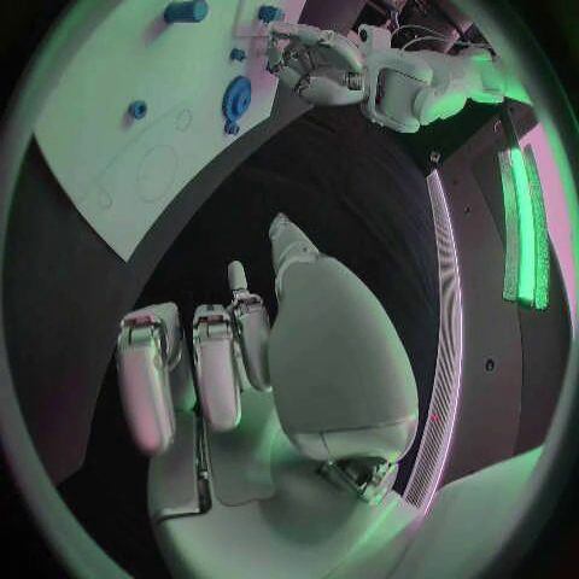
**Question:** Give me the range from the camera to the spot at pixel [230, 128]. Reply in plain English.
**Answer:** That's 21.2 centimeters.

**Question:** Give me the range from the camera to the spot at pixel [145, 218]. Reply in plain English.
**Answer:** That's 16.4 centimeters.

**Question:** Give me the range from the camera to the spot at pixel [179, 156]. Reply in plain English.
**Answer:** That's 16.3 centimeters.

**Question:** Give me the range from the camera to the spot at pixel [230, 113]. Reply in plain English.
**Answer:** That's 18.8 centimeters.

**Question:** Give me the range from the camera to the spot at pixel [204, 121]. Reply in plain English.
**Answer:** That's 16.4 centimeters.

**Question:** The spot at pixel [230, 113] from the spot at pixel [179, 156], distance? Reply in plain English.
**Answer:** Roughly 9.8 centimeters in a straight line.

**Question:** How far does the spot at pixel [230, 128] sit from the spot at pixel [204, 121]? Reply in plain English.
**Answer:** About 5.9 centimeters, straight-line.

